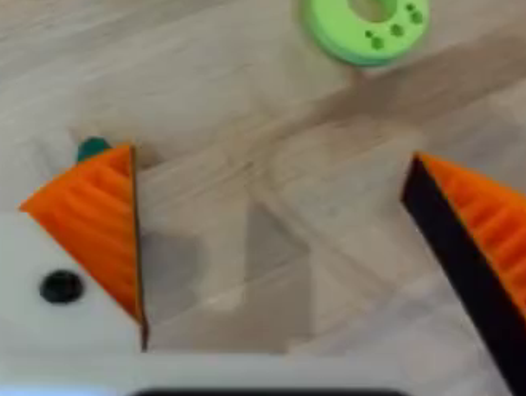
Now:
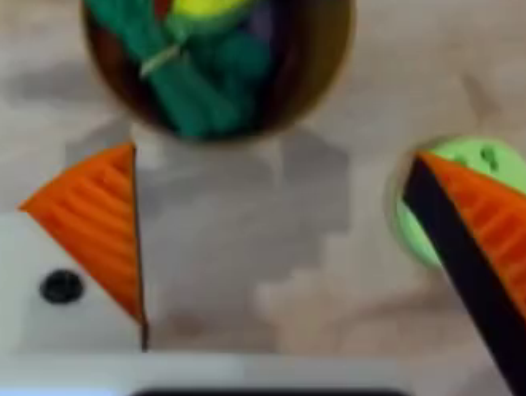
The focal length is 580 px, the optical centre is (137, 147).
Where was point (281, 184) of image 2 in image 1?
[201, 14]
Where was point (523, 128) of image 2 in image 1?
out of view
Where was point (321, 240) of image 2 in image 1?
[248, 57]
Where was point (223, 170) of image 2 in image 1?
[148, 9]
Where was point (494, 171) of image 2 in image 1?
out of view
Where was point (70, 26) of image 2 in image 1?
out of view
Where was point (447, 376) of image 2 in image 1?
[388, 159]
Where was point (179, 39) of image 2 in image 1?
out of view
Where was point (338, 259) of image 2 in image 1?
[267, 71]
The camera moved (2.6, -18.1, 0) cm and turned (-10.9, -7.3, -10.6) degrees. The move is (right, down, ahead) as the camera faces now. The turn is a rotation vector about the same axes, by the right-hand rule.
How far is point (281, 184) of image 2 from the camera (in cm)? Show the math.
Match in image 1: (201, 14)
Lens distortion: small
With the camera's turn undone = (201, 14) rotated by (10.9, 7.3, 10.6) degrees = (320, -91)
Disparity in y = -91 - 184 = -275 px
Pixels from centre = -91 - 147 = -238 px
Depth = (focal length × move down - pixels from centre × move ahead) / disparity = (580 × (-18.1) - (-238) × 0) / (-275) = (-10498 - 0) / (-275) = -10498 / (-275) = 38.2 cm
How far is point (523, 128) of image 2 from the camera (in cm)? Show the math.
Match in image 1: out of view, so can't triangulate
Estimated depth ≈ 38.9 cm
